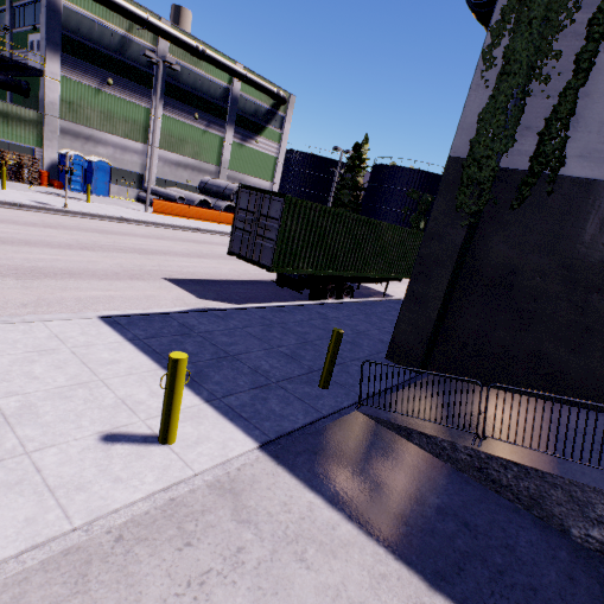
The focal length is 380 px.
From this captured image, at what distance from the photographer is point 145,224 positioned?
2429 centimetres

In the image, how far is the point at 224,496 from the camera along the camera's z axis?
411 centimetres

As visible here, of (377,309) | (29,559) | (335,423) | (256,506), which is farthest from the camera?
(377,309)

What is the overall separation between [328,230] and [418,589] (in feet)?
38.1

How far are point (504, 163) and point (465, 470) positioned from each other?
645 cm

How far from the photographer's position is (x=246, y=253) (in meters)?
13.0

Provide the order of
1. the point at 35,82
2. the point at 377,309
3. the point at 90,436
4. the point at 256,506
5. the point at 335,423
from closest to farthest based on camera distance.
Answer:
the point at 256,506 < the point at 90,436 < the point at 335,423 < the point at 377,309 < the point at 35,82

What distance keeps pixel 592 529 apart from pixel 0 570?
6260 millimetres

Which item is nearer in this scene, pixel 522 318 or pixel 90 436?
pixel 90 436

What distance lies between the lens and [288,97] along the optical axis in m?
46.8

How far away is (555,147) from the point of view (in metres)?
7.50

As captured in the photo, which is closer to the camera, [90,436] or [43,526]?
[43,526]

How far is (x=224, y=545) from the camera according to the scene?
3.52 m

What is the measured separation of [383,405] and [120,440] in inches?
162

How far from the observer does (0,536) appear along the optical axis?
318 centimetres

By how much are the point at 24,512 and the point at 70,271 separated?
32.2ft

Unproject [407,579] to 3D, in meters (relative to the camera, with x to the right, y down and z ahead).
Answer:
(1.05, 2.76, 3.50)

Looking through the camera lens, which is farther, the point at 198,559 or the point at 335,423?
the point at 335,423

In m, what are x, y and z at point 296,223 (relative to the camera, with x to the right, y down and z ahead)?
(-0.14, -2.46, 12.47)

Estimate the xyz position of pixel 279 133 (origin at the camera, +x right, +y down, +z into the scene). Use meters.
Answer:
(-2.49, -19.90, 47.42)

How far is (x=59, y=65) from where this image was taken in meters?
30.6

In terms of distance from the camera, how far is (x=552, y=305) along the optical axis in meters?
7.59

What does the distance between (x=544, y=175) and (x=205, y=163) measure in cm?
3886
